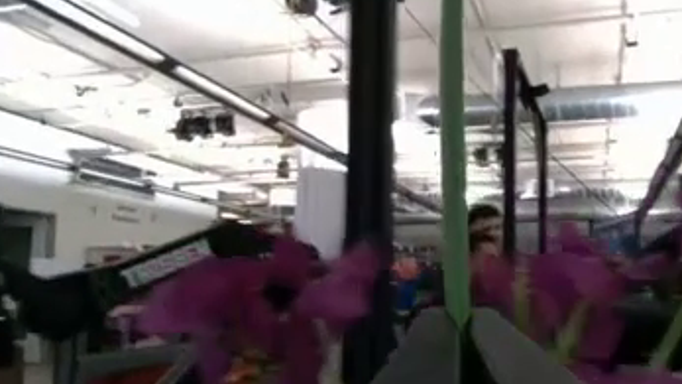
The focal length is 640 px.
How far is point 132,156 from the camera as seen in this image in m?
5.38

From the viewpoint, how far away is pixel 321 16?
3848 millimetres

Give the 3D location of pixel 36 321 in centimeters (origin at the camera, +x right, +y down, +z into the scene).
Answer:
(-25.8, 11.1, 55.2)

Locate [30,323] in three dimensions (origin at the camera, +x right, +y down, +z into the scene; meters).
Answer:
(-0.262, 0.112, 0.550)

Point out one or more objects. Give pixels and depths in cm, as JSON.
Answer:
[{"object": "magenta stem", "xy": [453, 109], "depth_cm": 11.3}]

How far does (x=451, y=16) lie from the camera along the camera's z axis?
11.4cm

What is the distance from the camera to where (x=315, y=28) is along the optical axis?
4.02m

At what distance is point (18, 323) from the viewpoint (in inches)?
21.27

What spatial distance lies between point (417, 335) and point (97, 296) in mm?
555

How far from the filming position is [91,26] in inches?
123.72

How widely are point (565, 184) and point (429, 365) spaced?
16.380ft

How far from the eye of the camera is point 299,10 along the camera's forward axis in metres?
3.81

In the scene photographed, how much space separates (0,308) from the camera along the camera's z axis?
1.746ft
